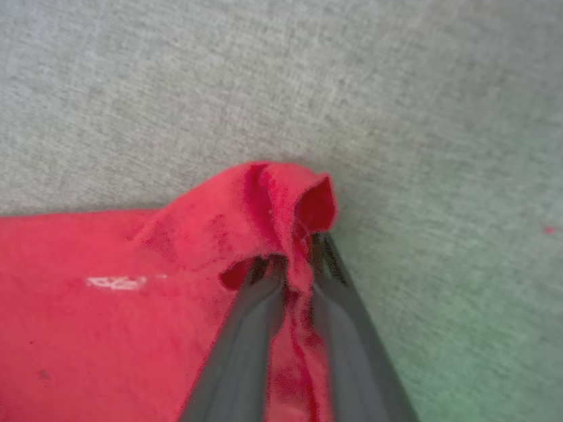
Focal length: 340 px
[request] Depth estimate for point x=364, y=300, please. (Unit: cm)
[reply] Around 8.7 cm.
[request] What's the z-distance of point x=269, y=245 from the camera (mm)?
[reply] Around 83 mm.
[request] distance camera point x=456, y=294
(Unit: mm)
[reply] Around 82 mm.
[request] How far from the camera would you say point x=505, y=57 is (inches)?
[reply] Around 2.8 in.
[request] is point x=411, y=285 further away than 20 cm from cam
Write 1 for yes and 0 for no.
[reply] 0
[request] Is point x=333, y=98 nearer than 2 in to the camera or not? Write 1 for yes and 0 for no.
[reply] 0
